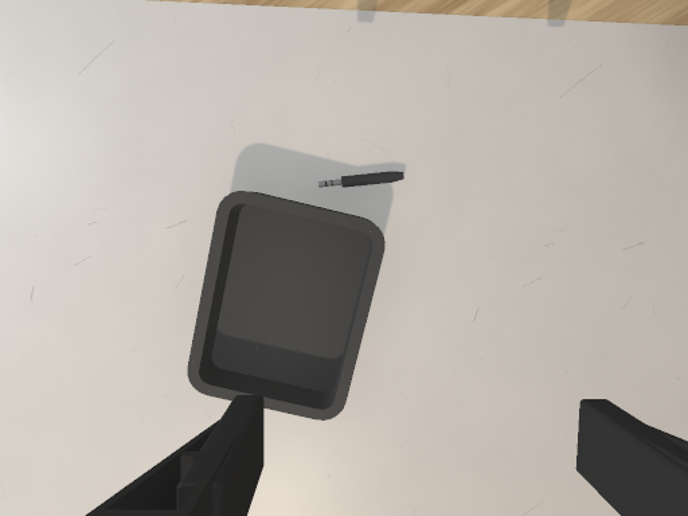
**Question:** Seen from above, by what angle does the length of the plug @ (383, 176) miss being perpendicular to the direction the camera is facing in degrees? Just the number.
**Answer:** 6

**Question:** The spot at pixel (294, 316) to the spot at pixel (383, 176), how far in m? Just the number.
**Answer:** 0.10

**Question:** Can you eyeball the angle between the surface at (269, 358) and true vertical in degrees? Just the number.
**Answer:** 90

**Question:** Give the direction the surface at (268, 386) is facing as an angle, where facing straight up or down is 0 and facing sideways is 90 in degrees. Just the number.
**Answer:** 89

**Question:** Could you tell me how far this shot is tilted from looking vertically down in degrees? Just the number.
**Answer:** 8

